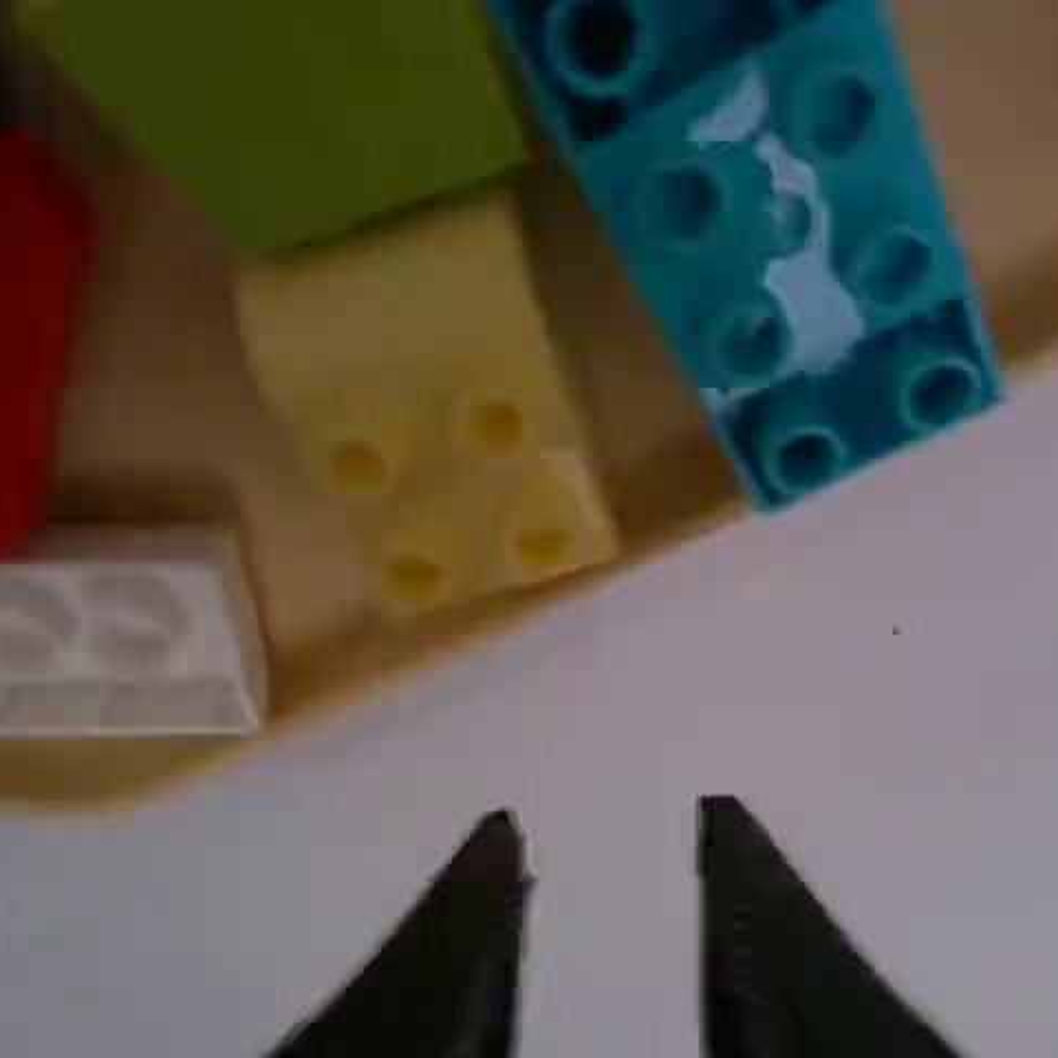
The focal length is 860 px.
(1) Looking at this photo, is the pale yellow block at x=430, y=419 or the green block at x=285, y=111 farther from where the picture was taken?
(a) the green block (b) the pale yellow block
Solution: (b)
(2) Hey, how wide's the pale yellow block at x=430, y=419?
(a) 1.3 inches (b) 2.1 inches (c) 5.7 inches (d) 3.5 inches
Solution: (a)
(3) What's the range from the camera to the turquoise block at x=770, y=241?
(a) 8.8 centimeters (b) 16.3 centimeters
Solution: (a)
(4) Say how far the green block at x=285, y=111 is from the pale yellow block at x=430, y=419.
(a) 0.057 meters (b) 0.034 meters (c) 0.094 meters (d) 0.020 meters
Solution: (b)
